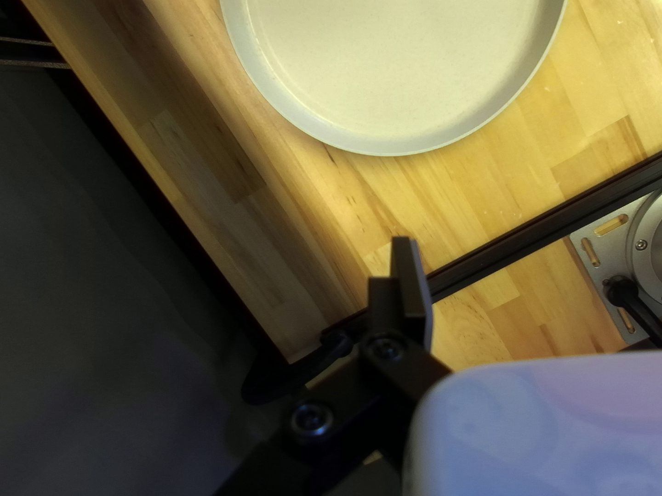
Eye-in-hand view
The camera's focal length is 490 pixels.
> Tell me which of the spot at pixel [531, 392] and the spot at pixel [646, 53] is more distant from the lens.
The spot at pixel [646, 53] is deeper.
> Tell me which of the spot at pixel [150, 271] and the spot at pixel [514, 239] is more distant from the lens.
The spot at pixel [150, 271] is deeper.
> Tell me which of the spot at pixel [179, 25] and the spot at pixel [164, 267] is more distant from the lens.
The spot at pixel [164, 267] is deeper.
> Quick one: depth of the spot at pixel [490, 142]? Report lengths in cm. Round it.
Maybe 40 centimeters.
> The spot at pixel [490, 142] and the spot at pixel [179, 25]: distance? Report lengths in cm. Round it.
Roughly 26 centimeters.
